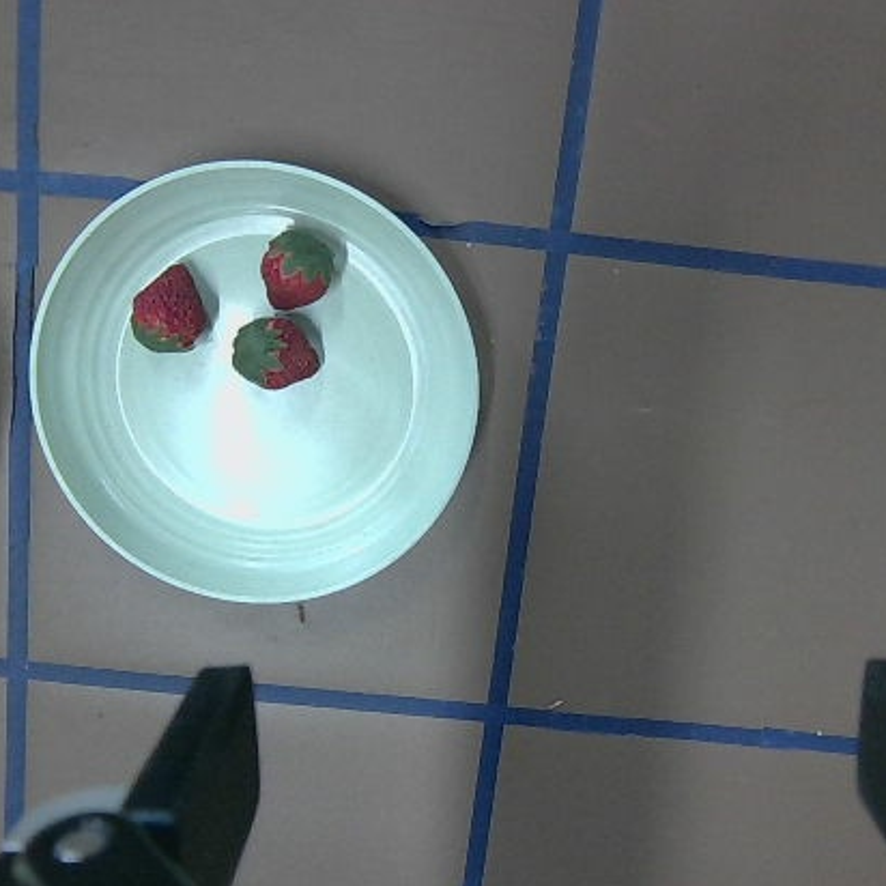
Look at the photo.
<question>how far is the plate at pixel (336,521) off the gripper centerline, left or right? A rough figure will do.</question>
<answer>9 cm to the left</answer>
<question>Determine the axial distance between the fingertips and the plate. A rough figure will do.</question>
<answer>About 31 cm</answer>
